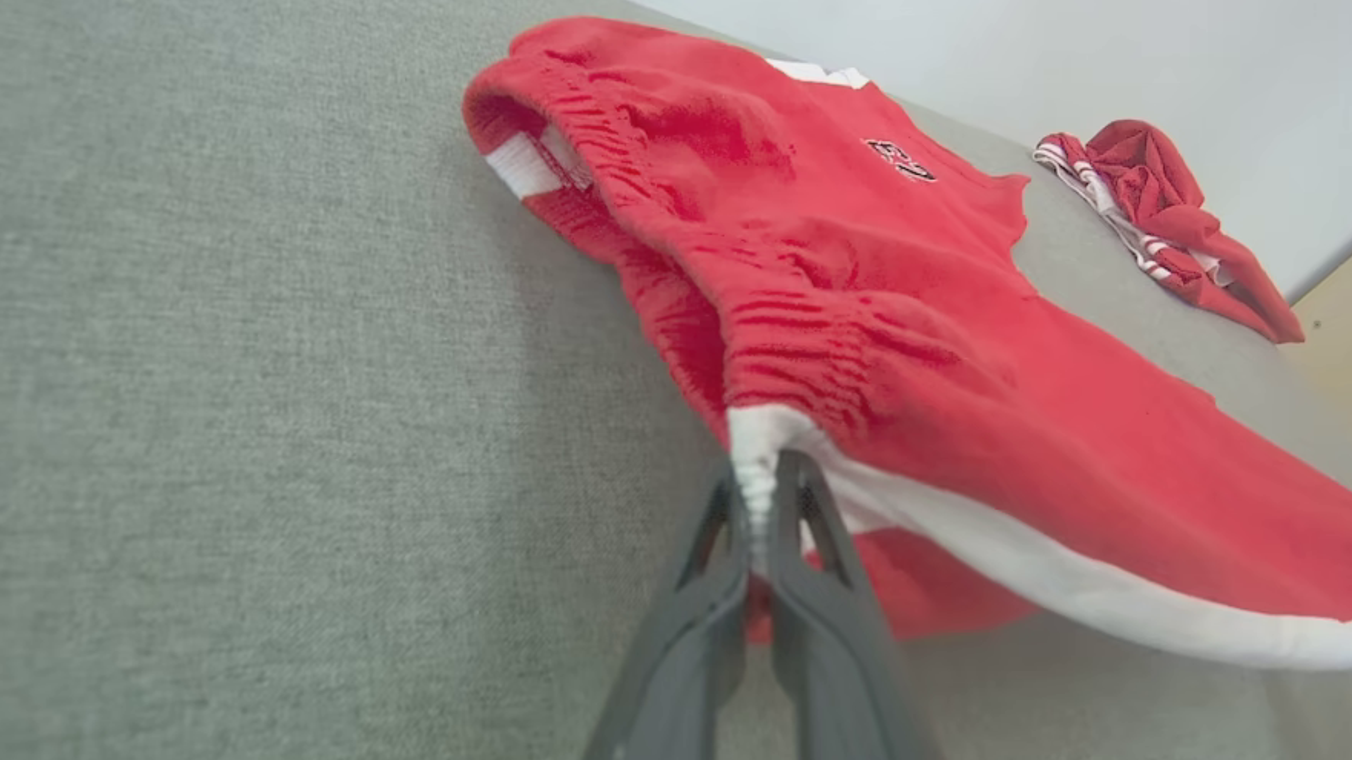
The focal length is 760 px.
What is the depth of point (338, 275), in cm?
17.5
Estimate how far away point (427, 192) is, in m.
0.204
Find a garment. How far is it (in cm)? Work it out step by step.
Pixel: (1127, 172)
Endpoints: (1091, 138), (1289, 342)
Size in the image = sqrt((1289 - 1091)^2 + (342 - 138)^2) = 284 px
Actual size: about 21.4 cm
Distance = focal length * actual size / size in the image = 760 * 21.4 / 284 = 57.3 cm
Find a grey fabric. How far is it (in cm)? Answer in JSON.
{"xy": [240, 452], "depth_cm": 14.2}
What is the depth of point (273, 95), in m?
0.202
